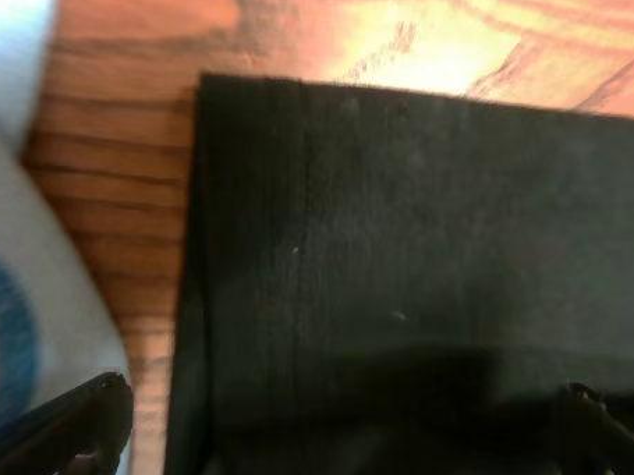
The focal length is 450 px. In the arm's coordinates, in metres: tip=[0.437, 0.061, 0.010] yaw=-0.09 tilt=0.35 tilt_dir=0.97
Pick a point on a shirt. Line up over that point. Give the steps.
Shirt: pixel (482, 268)
Spot straight below the gripper: (327, 364)
Gap right in the picture ≈ 0.040 m
Gap up in the picture ≈ 0.023 m
Picture right, in the arm's axes = (cos(yaw), sin(yaw)) = (cos(-0.09), sin(-0.09)) = (0.996, -0.090)
Picture up, in the arm's axes = (-sin(yaw), cos(yaw)) = (0.090, 0.996)
Move = gap right × picture right + gap up × picture up = 0.040 × (0.996, -0.090) + 0.023 × (0.090, 0.996) = (0.042, 0.019) m
Goal = tip + move = (0.437, 0.061) + (0.042, 0.019) = (0.479, 0.080) m
Length of the move = √(0.042² + 0.019²) = 0.046 m
Lined up already (within 0.02 m)? 0.046 ≥ 0.02, so no
